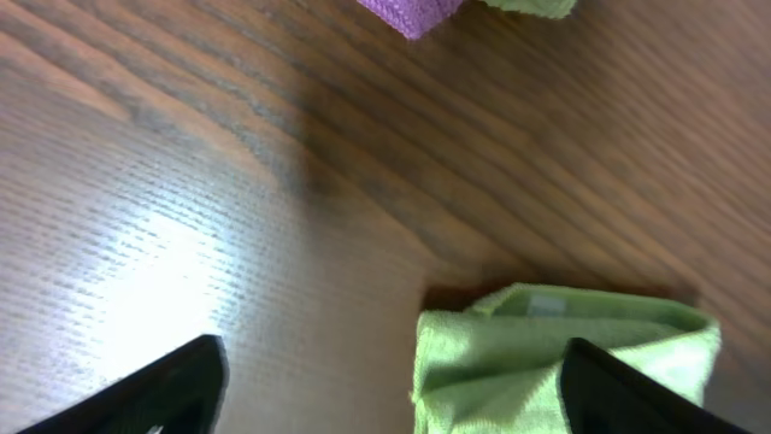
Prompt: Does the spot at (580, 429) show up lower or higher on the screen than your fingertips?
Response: Lower.

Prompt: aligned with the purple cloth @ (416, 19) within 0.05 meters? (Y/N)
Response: N.

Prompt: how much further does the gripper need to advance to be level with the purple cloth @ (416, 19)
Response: 8.0 centimeters.

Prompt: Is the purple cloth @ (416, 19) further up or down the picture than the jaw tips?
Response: Up.

